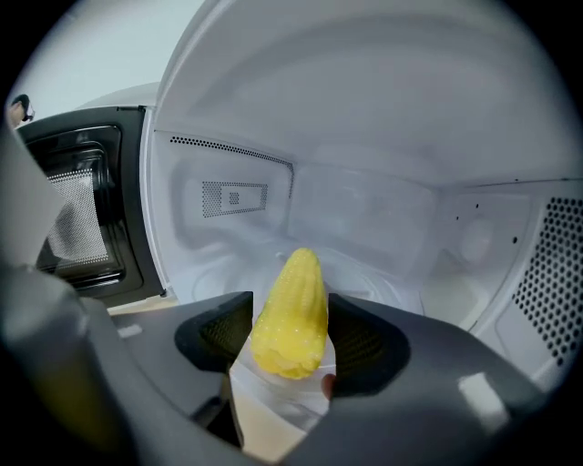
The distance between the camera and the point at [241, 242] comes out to 250 millimeters.
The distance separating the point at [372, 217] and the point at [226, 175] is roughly 258 millimeters.
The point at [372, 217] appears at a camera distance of 232 millimeters.
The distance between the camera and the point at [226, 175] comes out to 192 millimeters.
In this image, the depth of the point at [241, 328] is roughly 75 millimeters.
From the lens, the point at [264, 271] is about 203 millimeters away.
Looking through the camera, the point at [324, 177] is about 268 millimeters away.
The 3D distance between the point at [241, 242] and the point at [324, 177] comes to 210 millimeters.
